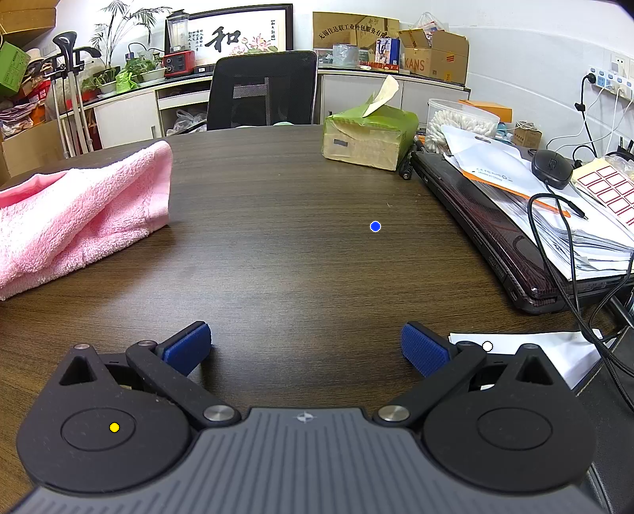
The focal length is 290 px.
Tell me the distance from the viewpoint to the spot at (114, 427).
about 0.043 metres
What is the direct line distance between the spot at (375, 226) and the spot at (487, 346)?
about 0.130 metres
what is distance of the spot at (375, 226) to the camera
about 0.233 metres
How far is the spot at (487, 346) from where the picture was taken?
about 0.139 metres
